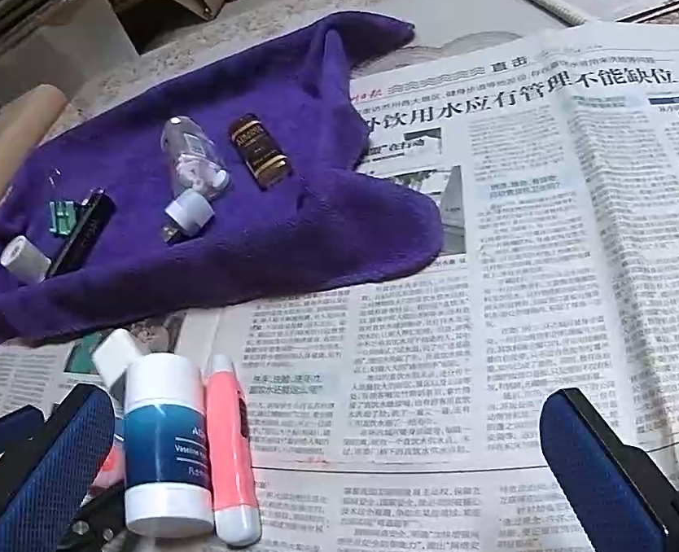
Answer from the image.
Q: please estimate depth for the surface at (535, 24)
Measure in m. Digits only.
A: 0.313
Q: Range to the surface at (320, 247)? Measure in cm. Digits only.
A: 22.4
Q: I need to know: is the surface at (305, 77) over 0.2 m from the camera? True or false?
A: True
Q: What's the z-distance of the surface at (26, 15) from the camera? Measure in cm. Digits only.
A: 111.3
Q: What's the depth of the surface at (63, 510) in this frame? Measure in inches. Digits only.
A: 3.2
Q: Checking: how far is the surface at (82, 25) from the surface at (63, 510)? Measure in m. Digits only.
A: 1.721
